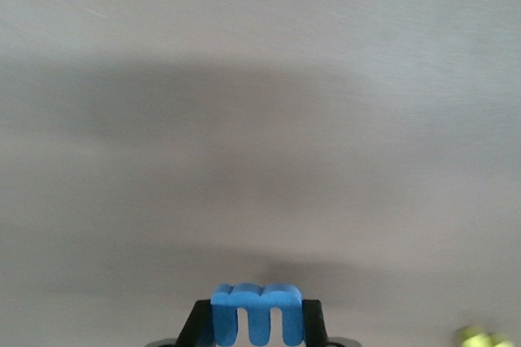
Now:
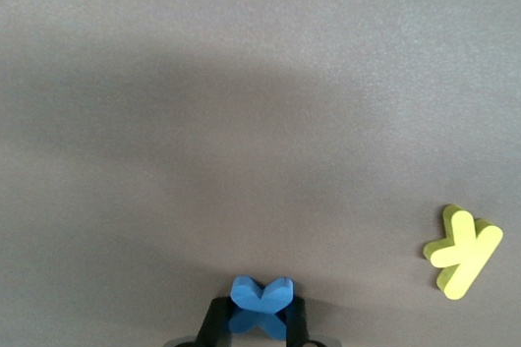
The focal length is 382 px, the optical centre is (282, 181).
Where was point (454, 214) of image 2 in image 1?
[468, 339]
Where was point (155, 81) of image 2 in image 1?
[237, 271]
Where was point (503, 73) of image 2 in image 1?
[492, 235]
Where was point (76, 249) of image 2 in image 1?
out of view
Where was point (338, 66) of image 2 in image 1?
[367, 246]
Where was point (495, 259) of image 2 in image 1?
out of view
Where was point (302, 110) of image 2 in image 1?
[344, 278]
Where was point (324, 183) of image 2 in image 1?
[367, 323]
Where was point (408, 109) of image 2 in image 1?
[423, 268]
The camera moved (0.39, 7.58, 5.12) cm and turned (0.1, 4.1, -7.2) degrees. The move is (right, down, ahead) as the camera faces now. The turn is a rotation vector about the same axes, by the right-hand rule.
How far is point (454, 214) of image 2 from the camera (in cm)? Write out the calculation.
Match in image 1: (468, 339)
Lens distortion: small
Corrected for the turn = (468, 339) rotated by (-0.1, -4.1, 7.2) degrees = (415, 355)
Shift in y = 355 - 214 = 141 px
Pixels from centre = 355 - 181 = 174 px
Depth = (focal length * move down - pixels from centre * move ahead) / shift = (382 * 7.58 - 174 * 5.12) / 141 = (2895.56 - 890.88) / 141 = 2004.68 / 141 = 14.2 cm
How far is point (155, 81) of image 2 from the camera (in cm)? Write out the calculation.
Match in image 1: (237, 271)
Lens distortion: small
Corrected for the turn = (237, 271) rotated by (-0.1, -4.1, 7.2) degrees = (198, 265)
Shift in y = 265 - 81 = 184 px
Pixels from centre = 265 - 181 = 84 px
Depth = (focal length * move down - pixels from centre * move ahead) / shift = (382 * 7.58 - 84 * 5.12) / 184 = (2895.56 - 430.08) / 184 = 2465.48 / 184 = 13.4 cm
